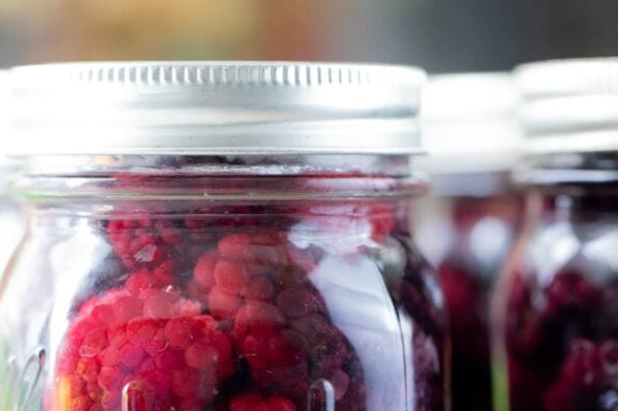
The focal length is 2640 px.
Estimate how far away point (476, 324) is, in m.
0.528
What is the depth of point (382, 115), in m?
0.457
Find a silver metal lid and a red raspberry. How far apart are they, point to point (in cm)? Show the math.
Silver metal lid: pixel (214, 110), depth ≈ 44.5 cm
Red raspberry: pixel (137, 357), depth ≈ 44.3 cm
Difference in the image plane ≈ 4.4 cm
Depth difference = 44.5 - 44.3 = 0.2 cm
Total distance = √(difference in the image plane² + depth difference²) = √(4.4² + 0.2²) = 4.4 cm
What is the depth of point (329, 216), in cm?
45.8
